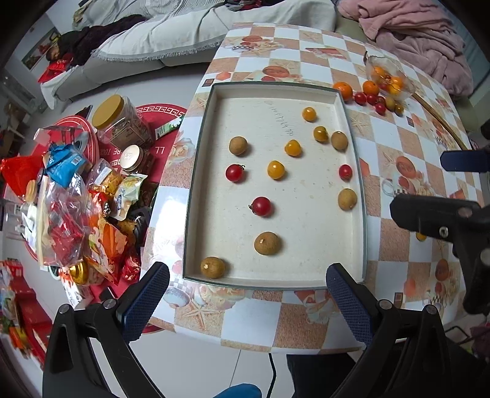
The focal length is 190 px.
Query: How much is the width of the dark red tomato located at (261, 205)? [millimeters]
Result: Somewhere near 23 millimeters.
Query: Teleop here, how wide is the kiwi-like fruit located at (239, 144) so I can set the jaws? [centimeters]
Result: I'd put it at 2.4 centimeters.
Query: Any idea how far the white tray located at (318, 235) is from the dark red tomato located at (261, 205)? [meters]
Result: Roughly 0.083 meters in a straight line.
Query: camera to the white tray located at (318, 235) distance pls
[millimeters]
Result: Maybe 223 millimeters.
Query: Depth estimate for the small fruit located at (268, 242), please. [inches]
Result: The camera is 7.9 inches from the small fruit located at (268, 242).
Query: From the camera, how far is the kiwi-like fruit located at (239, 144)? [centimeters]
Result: It's about 23.5 centimeters away.
